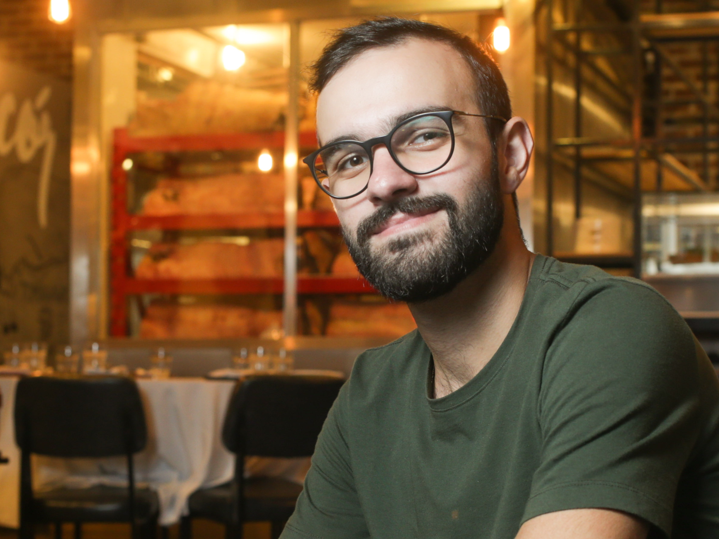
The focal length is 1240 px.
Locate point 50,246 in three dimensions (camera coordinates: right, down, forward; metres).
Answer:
(-2.10, -0.16, 8.48)

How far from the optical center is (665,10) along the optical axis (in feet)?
26.2

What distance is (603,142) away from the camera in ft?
20.1

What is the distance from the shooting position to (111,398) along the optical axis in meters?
4.39

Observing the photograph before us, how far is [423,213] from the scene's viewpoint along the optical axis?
49.8 inches

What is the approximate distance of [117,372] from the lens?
492 centimetres

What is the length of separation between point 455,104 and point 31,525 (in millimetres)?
3727

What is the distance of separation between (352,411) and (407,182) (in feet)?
0.87

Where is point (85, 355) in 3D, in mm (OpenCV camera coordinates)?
(-1187, 375, 5375)

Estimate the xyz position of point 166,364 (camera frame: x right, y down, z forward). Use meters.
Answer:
(-0.84, 0.41, 5.37)

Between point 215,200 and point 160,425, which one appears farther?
point 215,200

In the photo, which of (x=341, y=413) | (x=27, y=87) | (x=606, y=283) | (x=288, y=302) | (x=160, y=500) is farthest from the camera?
(x=27, y=87)

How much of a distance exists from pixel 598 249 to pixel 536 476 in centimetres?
553

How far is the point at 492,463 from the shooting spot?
1158 millimetres

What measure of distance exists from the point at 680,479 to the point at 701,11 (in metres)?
7.14

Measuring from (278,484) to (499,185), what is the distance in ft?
11.2

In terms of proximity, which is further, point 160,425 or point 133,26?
point 133,26

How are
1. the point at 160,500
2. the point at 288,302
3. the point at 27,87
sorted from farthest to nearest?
the point at 27,87 → the point at 288,302 → the point at 160,500

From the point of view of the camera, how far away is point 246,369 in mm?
5525

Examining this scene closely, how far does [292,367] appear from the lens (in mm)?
5986

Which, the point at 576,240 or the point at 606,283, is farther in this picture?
the point at 576,240

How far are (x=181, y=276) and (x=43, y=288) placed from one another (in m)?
1.81

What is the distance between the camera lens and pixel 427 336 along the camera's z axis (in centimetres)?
129
